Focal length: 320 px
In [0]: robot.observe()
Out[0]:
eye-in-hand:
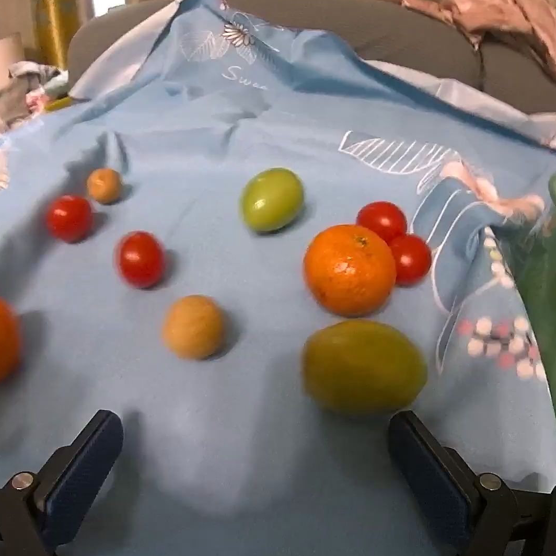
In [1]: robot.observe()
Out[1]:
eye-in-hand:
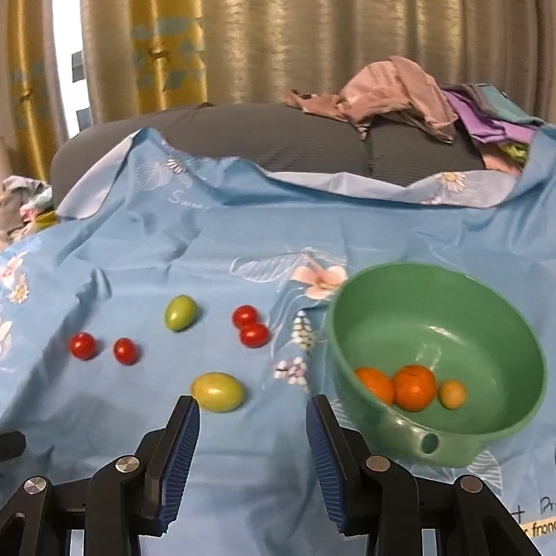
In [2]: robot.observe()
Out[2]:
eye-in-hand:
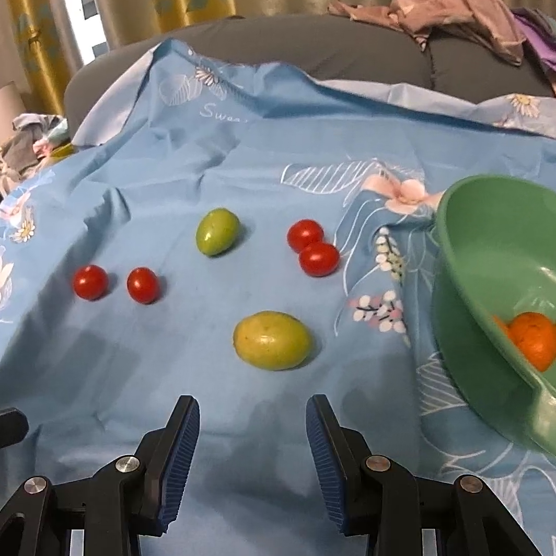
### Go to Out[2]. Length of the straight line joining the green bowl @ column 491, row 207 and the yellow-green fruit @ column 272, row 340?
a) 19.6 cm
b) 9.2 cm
a

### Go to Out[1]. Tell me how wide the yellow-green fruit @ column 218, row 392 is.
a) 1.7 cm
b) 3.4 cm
b

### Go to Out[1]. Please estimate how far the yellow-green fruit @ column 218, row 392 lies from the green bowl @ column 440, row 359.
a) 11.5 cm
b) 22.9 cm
b

